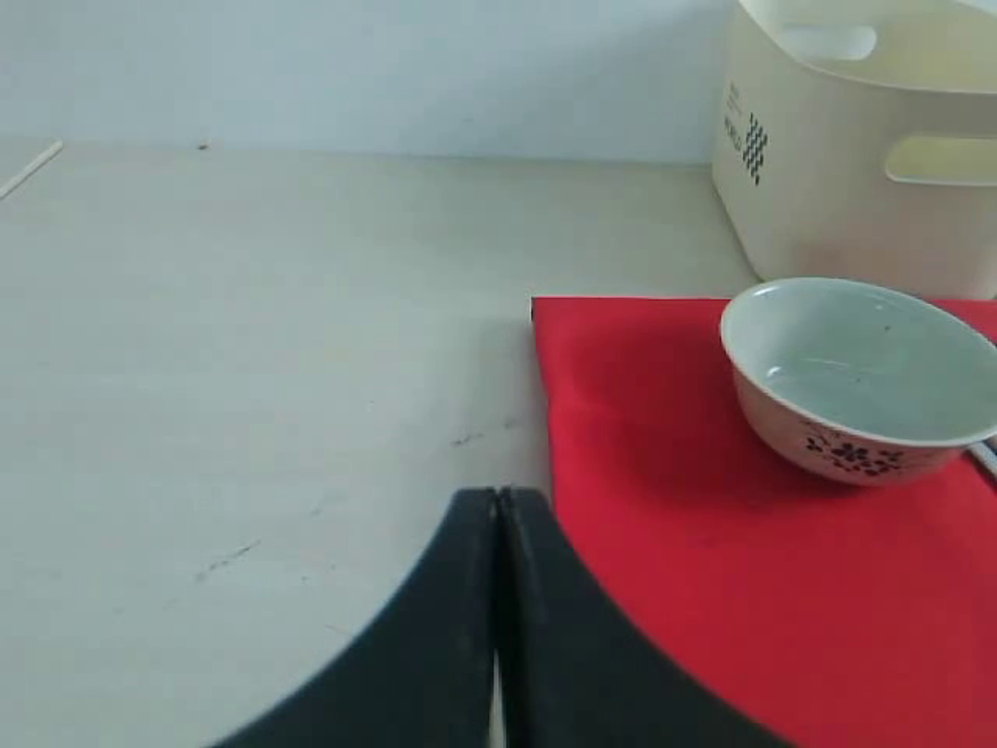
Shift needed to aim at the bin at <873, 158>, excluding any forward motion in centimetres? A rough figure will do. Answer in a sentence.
Shift it 20 cm to the right and 2 cm up.
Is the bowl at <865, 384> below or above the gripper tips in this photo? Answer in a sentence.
In the photo, the bowl at <865, 384> is above the gripper tips.
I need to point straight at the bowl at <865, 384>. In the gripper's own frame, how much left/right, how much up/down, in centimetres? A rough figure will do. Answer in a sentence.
The in-plane displacement from the gripper axis to the bowl at <865, 384> amounts to 19 cm to the right and 9 cm down.
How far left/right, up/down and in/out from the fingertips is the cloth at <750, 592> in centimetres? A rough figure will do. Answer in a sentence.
10 cm to the right, 13 cm down and 15 cm forward to get there.
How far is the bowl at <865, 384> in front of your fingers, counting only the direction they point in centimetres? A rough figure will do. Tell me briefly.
Roughly 26 cm ahead of the tips.
